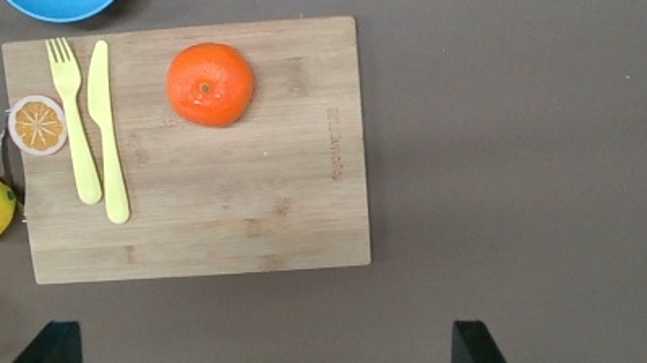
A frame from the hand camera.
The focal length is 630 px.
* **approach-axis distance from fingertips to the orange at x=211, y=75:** 37 cm
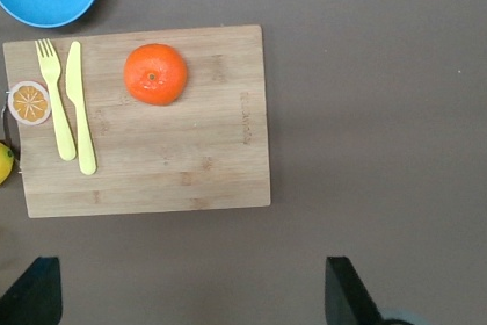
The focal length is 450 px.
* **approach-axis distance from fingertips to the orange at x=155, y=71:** 36 cm
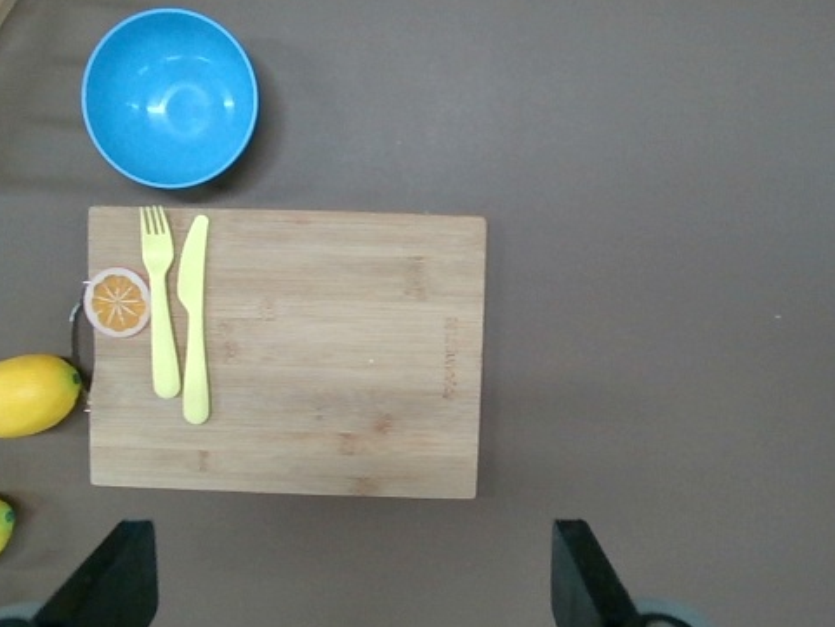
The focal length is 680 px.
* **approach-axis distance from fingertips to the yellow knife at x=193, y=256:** 39 cm
